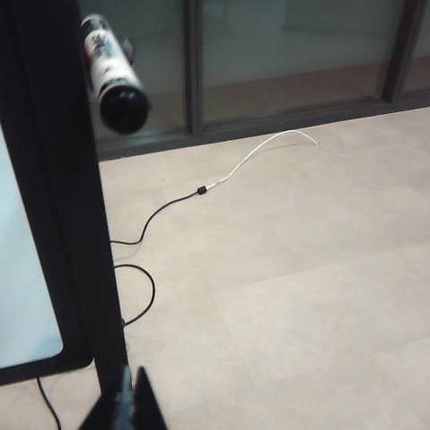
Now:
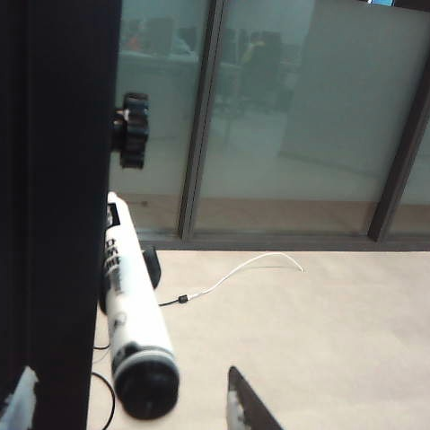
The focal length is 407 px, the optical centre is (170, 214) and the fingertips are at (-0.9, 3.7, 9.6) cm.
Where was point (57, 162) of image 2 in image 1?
out of view
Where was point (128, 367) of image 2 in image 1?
[107, 91]
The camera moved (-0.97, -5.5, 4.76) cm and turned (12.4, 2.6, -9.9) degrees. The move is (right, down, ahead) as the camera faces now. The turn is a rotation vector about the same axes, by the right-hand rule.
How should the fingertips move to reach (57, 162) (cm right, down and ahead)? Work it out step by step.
Same point in image 1: out of view, so can't triangulate
Estimated depth ~ 10.4 cm
Right of the camera = (x - centre x) * depth / focal length = (57 - 170) * 10.4 / 407 = -2.9 cm
Down from the camera = (y - centre y) * depth / focal length = (162 - 214) * 10.4 / 407 = -1.3 cm
Offset = (right, down, depth) - fingertips = (-2.9, -1.3, 10.4) - (-0.9, 3.7, 9.6) = (-2.0, -5.0, 0.8) cm
If I closed now, would that point be between the fingertips? no
